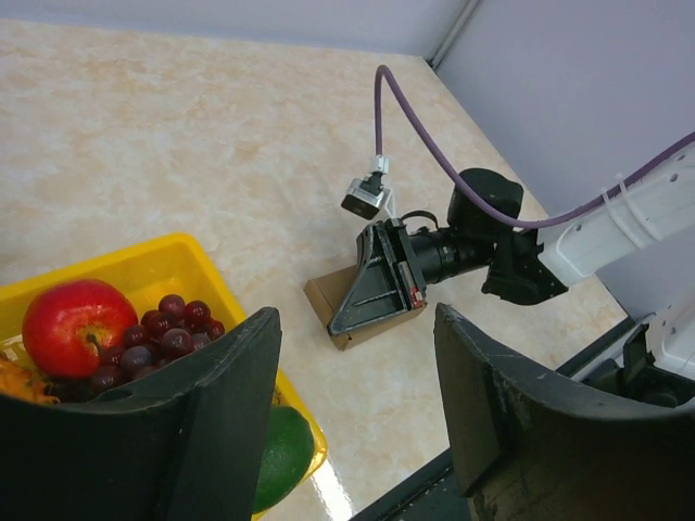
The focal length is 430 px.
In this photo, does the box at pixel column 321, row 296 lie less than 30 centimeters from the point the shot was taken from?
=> no
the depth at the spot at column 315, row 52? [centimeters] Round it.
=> ~80 centimeters
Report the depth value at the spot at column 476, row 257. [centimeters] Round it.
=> ~47 centimeters
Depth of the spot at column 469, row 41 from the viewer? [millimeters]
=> ~952 millimeters
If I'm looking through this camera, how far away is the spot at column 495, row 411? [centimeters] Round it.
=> ~8 centimeters
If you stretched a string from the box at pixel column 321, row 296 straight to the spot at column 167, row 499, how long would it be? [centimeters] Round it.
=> ~41 centimeters
